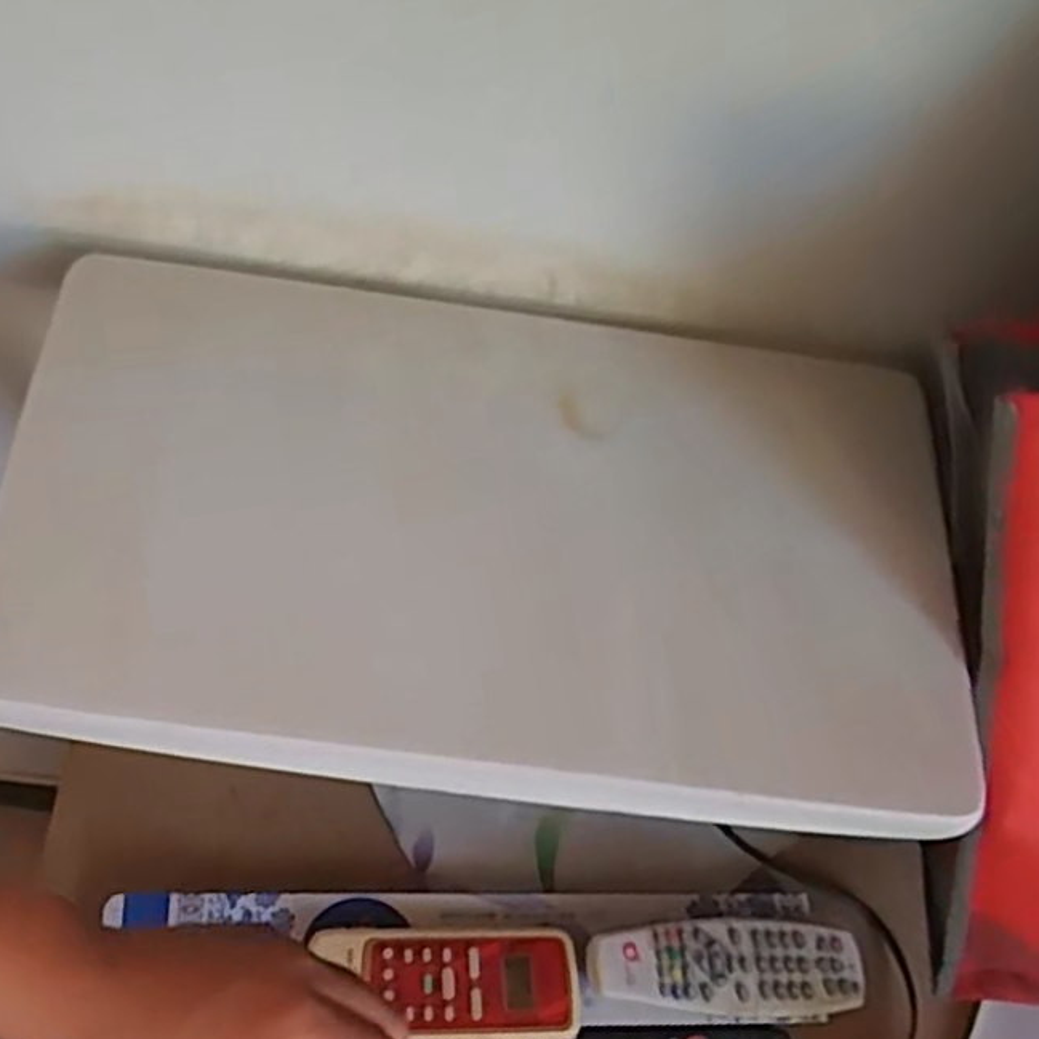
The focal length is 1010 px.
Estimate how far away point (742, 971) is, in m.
0.50
